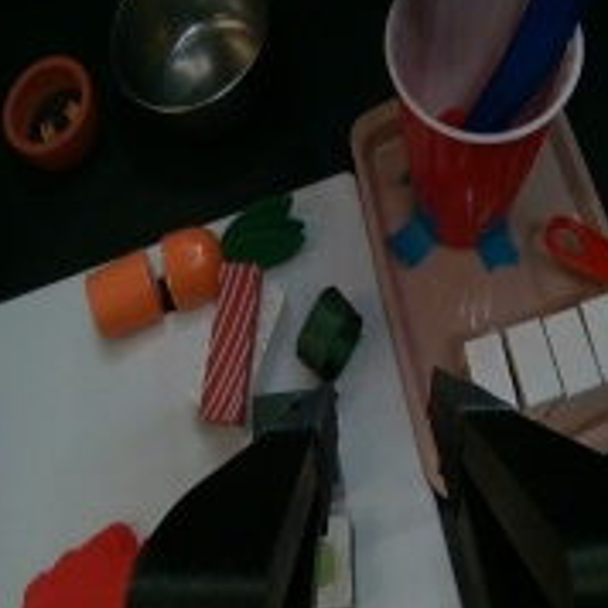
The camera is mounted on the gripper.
Can you tell how far the pink tray near (x=568, y=418) is from the camera? (Unit: inches) Round it.
Answer:
11 in
How much further from the lens than the spot at pixel (x=428, y=56) is the small orange dish near (x=59, y=111)? (Unit: inches) Round it.
Answer:
4 in
Straight-line distance, the small orange dish near (x=59, y=111) to the metal bowl near (x=192, y=22)? (Unit: inches) Round it.
Answer:
4 in
Depth ordering question: the toy carrot near (x=172, y=281) in front of the metal bowl near (x=192, y=22) relative to the camera? (Y/N)
Answer:
Y
